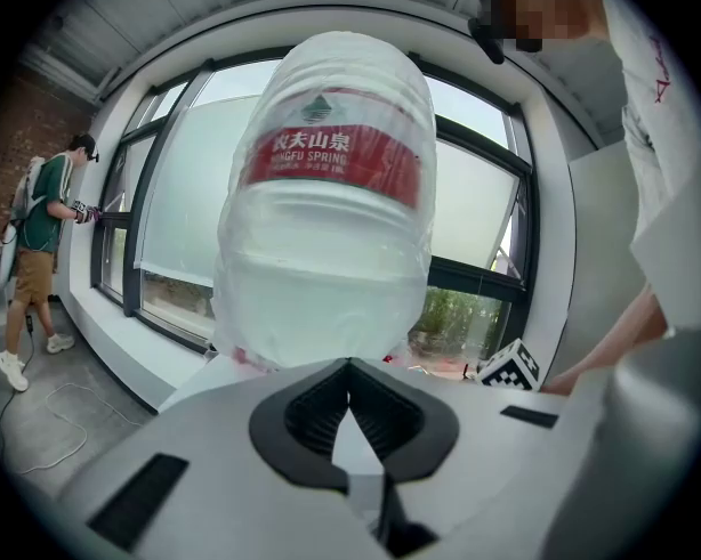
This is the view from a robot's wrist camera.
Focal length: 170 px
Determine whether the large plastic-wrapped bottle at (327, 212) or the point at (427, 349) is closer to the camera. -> The large plastic-wrapped bottle at (327, 212) sits closer.
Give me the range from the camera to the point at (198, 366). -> Roughly 67.8 centimeters from the viewpoint.
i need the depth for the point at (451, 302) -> Estimated at 113.0 centimeters.
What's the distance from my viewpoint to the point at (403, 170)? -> That's 12.9 centimeters.
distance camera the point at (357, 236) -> Depth: 12.5 centimeters.
